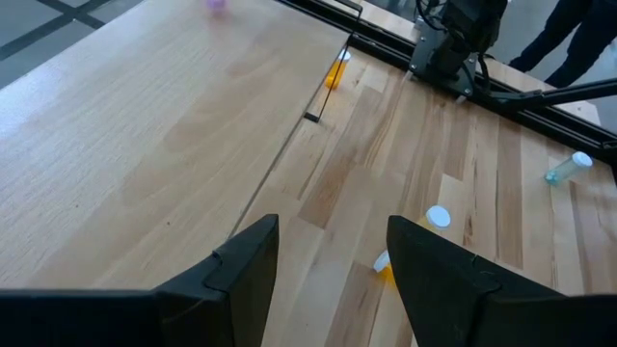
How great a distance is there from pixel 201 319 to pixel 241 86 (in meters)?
0.257

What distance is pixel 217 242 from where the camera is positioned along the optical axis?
7.83 inches

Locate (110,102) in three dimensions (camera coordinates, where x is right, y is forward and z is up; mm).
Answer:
(-153, 237, 56)

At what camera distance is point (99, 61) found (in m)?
0.257

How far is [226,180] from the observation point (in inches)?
8.79

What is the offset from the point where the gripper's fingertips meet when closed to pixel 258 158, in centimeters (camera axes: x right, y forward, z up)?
(-5.0, 13.0, 3.2)

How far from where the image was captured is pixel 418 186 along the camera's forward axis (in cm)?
45.1

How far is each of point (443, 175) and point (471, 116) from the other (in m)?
0.170

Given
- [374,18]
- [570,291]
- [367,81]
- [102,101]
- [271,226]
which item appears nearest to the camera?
[271,226]

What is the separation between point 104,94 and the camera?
239 mm

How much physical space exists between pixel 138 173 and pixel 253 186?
0.255ft

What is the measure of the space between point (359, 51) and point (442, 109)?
19.2 cm

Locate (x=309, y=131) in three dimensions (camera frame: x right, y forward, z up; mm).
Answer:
(-1, 463, 66)

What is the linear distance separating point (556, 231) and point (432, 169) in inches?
8.11

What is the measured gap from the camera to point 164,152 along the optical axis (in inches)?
8.82

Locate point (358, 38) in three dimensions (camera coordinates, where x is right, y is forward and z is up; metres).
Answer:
(0.091, 0.595, 0.264)

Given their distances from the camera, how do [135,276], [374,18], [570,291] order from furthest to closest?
[374,18] > [570,291] > [135,276]

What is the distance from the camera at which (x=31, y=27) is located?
1512 millimetres

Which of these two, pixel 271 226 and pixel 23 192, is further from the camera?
pixel 23 192

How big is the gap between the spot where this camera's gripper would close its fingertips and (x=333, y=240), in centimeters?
27.5

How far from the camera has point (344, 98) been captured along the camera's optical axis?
0.517 meters

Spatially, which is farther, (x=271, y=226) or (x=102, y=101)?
(x=102, y=101)

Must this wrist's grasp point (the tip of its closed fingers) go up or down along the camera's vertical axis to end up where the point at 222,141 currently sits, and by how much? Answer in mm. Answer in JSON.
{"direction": "up", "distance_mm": 46}

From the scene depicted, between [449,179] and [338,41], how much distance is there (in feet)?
0.880

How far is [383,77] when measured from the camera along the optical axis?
1.878 feet

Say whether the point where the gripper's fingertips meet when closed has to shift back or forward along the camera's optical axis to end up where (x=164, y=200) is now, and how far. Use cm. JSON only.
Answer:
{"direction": "forward", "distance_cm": 9.6}

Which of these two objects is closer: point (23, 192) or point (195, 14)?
point (23, 192)
